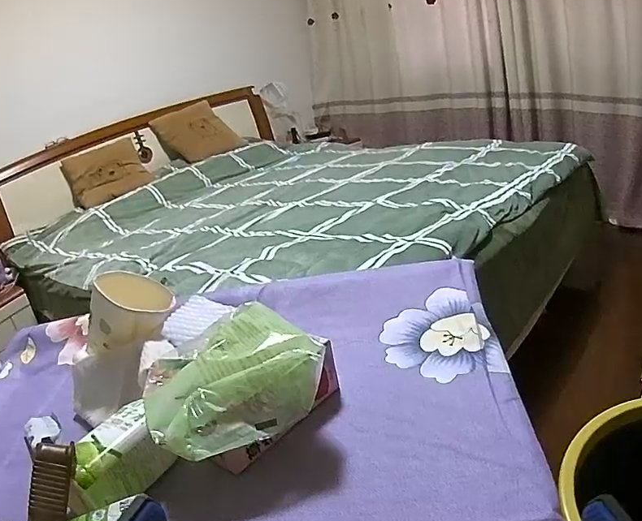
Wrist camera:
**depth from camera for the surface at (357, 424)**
Somewhere near 354 millimetres.

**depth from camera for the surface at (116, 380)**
Somewhere near 416 millimetres.

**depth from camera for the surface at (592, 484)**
Somewhere near 344 millimetres.

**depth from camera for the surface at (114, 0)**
Somewhere near 2445 millimetres.

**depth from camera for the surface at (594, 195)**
Somewhere near 1951 millimetres.

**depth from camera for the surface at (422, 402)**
Somewhere near 361 millimetres.

